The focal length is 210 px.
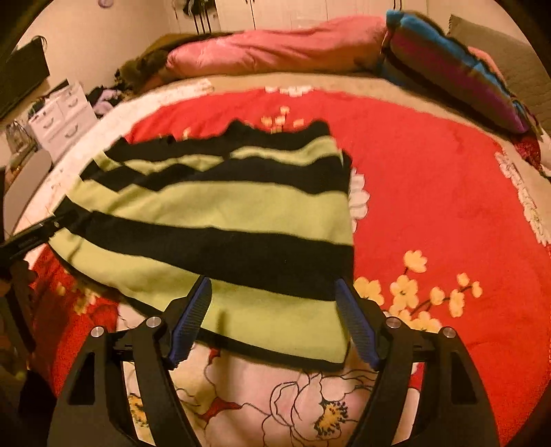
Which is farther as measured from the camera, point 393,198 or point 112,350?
point 393,198

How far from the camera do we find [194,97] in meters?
0.416

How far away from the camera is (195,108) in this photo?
0.375 metres

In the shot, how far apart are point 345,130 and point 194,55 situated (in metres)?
0.790

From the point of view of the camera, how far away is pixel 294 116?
30.4 centimetres

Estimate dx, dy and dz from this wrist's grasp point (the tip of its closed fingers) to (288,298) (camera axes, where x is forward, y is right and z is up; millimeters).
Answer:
(3, 8, -11)

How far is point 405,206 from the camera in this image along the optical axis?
0.609 feet

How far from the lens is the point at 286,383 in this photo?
0.107 meters

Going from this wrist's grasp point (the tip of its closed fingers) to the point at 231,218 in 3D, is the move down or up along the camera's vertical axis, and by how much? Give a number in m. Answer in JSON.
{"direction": "up", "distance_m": 0.043}

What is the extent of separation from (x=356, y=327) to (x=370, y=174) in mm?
185

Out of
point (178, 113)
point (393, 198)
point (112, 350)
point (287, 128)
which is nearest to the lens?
point (112, 350)

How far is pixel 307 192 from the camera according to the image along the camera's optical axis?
0.164 metres

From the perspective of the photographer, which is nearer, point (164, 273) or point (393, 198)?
point (164, 273)

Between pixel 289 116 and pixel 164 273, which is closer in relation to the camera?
pixel 164 273

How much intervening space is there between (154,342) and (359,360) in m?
0.122

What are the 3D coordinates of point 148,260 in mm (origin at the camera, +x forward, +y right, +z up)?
(151, -103, -29)

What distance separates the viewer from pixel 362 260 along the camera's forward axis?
161 mm

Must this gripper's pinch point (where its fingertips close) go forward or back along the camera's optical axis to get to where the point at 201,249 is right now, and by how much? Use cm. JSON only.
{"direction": "forward", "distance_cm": 2.2}

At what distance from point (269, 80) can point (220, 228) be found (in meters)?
0.547

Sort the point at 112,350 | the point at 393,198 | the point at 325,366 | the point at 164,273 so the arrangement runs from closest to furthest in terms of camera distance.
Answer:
the point at 112,350
the point at 325,366
the point at 164,273
the point at 393,198

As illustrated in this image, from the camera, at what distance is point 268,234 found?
15.0 cm

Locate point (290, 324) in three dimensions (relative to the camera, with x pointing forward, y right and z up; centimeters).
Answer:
(12.3, 1.0, -6.2)

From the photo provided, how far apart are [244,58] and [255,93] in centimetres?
33.5

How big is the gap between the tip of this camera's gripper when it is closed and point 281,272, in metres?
0.012

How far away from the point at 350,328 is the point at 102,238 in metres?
0.245

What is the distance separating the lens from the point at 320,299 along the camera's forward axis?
127mm

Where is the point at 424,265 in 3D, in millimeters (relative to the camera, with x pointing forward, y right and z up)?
(147, 130, -34)
